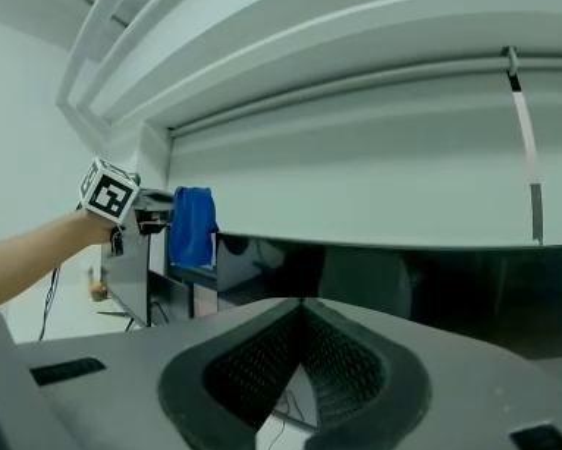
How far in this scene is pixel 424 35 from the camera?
441 mm

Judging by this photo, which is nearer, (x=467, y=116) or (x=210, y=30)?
(x=467, y=116)

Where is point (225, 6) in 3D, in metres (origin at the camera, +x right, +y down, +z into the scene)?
(-0.245, -0.854, 0.626)

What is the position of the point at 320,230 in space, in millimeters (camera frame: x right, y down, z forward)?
(142, 23, 793)

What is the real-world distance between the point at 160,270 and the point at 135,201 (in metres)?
1.21

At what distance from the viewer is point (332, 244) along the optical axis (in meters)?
0.32

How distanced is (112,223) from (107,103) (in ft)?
5.87

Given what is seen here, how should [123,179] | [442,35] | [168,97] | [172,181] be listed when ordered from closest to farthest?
1. [123,179]
2. [442,35]
3. [168,97]
4. [172,181]

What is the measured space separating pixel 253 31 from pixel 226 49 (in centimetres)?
17.3

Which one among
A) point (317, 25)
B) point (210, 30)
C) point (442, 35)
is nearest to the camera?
point (442, 35)

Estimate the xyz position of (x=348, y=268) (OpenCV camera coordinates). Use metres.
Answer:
(0.095, 0.064, 0.307)

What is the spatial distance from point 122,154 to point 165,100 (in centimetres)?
61.5

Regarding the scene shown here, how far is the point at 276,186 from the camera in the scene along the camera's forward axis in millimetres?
900

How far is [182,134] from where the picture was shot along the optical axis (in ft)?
4.29

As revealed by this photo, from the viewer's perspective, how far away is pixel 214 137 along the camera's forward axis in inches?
44.41

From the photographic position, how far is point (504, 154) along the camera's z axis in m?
0.46

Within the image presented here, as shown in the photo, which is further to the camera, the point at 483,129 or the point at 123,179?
the point at 483,129

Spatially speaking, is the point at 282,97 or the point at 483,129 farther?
the point at 282,97

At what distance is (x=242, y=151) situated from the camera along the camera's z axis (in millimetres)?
1010

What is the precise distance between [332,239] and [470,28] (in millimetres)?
820

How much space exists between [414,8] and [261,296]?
0.85 metres

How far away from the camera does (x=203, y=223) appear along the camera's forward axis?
0.40 metres

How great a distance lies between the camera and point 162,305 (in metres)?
0.82
